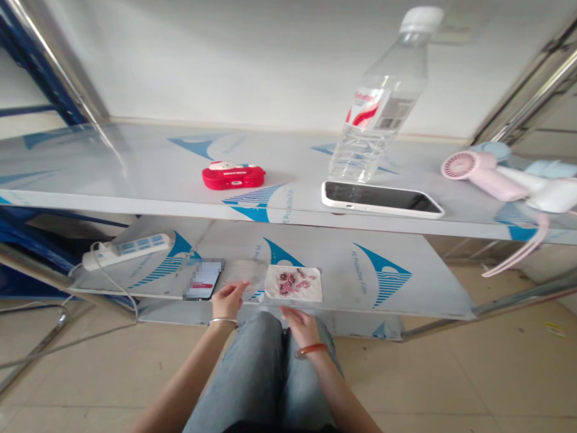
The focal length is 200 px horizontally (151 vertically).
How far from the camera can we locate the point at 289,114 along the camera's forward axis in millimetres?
598

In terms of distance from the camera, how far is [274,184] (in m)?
0.305

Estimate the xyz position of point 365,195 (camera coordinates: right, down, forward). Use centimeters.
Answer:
(12.8, -4.7, 34.6)

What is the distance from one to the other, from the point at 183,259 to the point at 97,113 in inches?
25.04

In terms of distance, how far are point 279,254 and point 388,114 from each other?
0.603 m

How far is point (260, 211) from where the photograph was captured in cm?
25.4

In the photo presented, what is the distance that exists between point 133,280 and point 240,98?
0.784 meters

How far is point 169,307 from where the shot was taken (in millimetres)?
817

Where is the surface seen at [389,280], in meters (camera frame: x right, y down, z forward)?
(0.319, 0.269, 0.645)

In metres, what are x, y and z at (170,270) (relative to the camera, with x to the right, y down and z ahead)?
(-0.372, 0.224, 0.619)

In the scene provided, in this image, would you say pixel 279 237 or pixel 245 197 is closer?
pixel 245 197

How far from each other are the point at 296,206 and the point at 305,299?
0.464m

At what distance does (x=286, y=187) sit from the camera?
0.299m

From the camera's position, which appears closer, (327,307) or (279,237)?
(327,307)

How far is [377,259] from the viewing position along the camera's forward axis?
72.0cm

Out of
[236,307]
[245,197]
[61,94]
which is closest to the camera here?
[245,197]

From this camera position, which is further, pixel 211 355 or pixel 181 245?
pixel 181 245

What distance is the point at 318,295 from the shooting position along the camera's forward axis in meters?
0.588

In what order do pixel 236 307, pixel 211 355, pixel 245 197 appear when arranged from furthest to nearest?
pixel 236 307 → pixel 211 355 → pixel 245 197

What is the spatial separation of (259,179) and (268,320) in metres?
0.497

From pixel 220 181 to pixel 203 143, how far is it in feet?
0.881

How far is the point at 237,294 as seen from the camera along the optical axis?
1.348ft

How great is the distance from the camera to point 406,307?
1.858 feet
